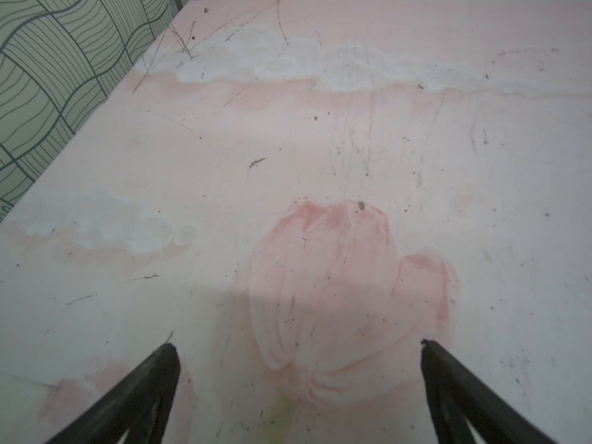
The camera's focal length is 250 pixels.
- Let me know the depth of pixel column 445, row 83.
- 20.9 cm
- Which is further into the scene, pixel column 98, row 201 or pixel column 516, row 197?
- pixel column 98, row 201
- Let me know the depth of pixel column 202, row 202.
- 17.4 cm
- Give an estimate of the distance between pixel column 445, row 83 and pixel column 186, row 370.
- 27.0 cm
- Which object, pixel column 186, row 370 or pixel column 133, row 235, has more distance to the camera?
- pixel column 133, row 235
